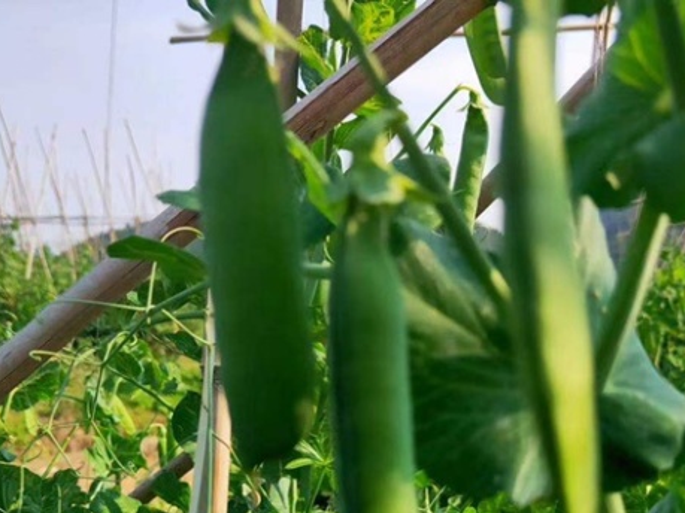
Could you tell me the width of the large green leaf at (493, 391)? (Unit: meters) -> Something like 0.054 meters.
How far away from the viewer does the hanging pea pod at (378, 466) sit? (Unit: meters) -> That's 0.226 meters.
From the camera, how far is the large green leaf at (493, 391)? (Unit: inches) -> Somewhere near 11.6 inches.
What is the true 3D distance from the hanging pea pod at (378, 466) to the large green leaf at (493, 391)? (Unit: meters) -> They're about 0.073 meters apart.
